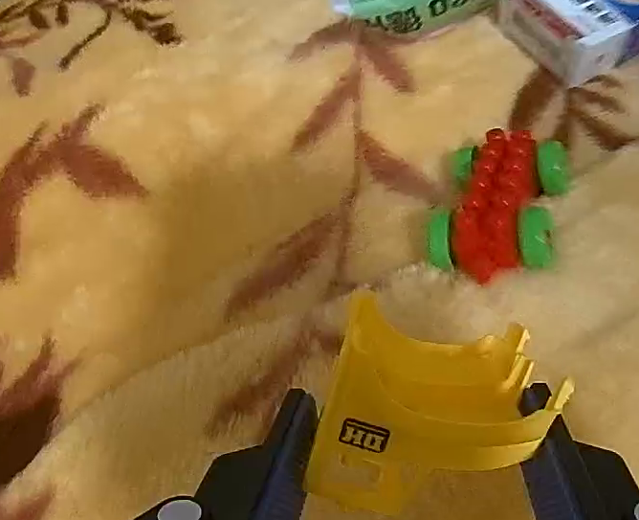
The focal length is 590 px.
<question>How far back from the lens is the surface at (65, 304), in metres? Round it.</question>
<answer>0.24 metres</answer>
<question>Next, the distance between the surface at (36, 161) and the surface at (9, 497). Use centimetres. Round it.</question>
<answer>17 centimetres</answer>
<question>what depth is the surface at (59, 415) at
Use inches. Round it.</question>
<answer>8 inches</answer>
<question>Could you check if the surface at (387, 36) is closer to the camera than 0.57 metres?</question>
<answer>Yep</answer>
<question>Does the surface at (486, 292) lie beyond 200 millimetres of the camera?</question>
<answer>Nope</answer>
